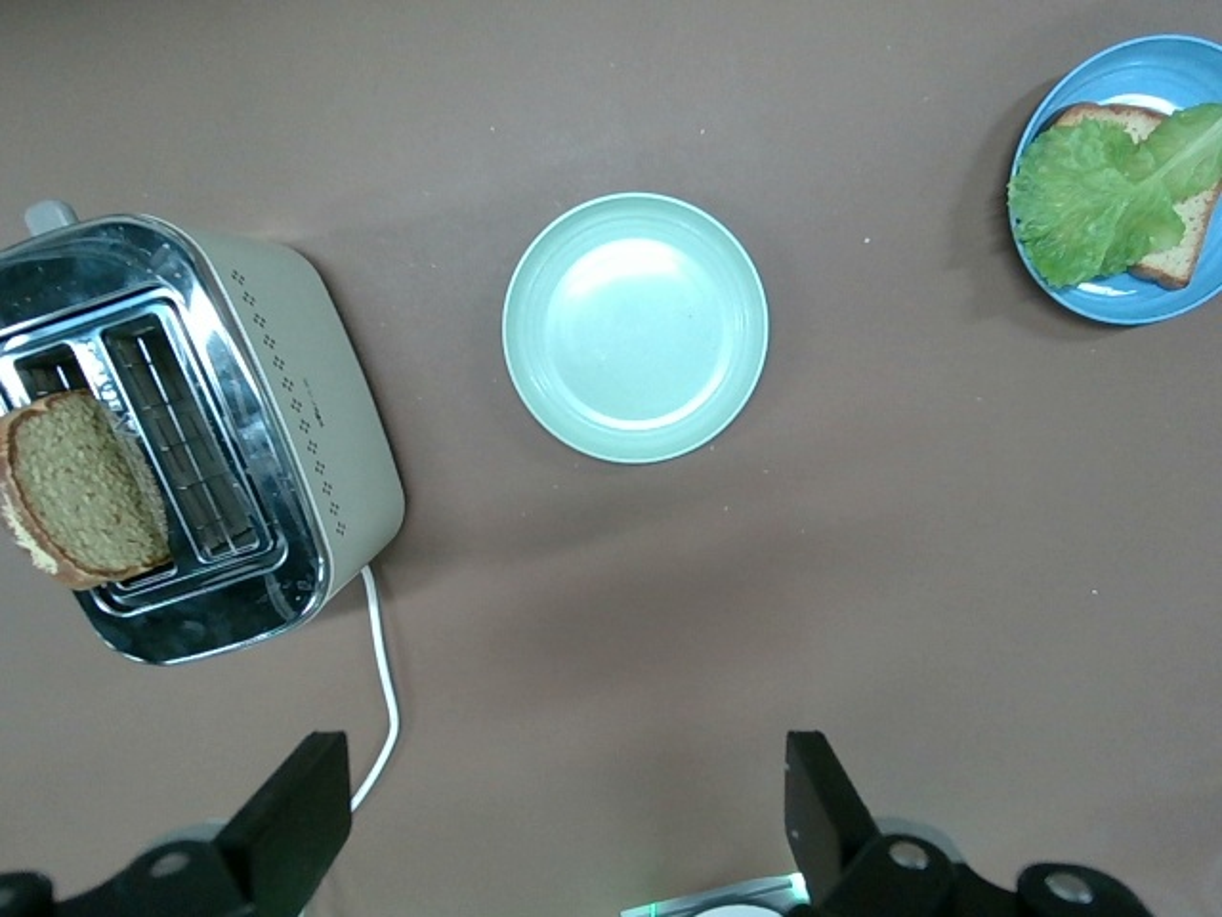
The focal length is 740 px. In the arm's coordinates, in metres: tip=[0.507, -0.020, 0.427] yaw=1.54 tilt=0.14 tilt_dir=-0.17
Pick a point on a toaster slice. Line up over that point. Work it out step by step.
Toaster slice: at (75, 490)
Going straight down, the gripper lands at: (613, 423)
Offset right in the image ~ -0.286 m
Offset up in the image ~ 0.001 m
Image right, in the arm's axes = (cos(yaw), sin(yaw)) = (cos(1.54), sin(1.54)) = (0.031, 1.000)
Image up, in the arm's axes = (-sin(yaw), cos(yaw)) = (-1.000, 0.031)
Move = offset right * image right + offset up * image up = -0.286 * (0.031, 1.000) + 0.001 * (-1.000, 0.031) = (-0.010, -0.286) m
Target = tip + move = (0.507, -0.020) + (-0.010, -0.286) = (0.497, -0.306) m
Length of the move = sqrt((-0.010)**2 + (-0.286)**2) = 0.286 m
Lined up already (within 0.02 m)? 0.286 >= 0.02, so no
